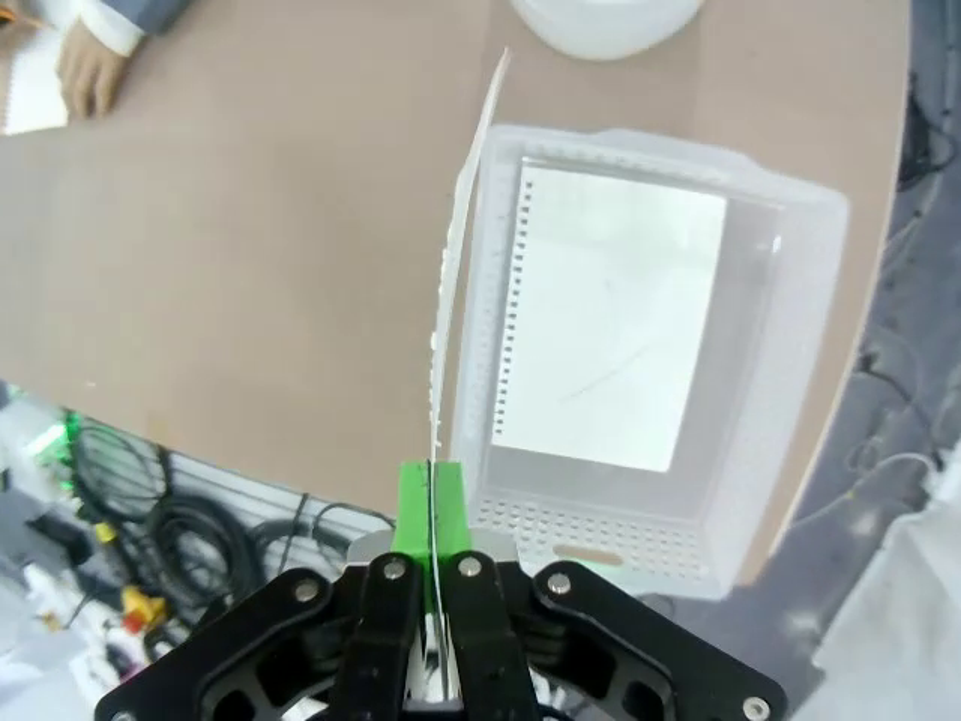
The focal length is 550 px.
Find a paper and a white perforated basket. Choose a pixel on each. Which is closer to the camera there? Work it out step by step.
Paper: at (616, 256), depth ≈ 35.8 cm
White perforated basket: at (671, 532), depth ≈ 40.7 cm
Compare the depths: 35.8 < 40.7
Closer to the camera: paper
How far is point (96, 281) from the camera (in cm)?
45.0
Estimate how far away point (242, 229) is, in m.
0.403
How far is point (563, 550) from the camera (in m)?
0.385
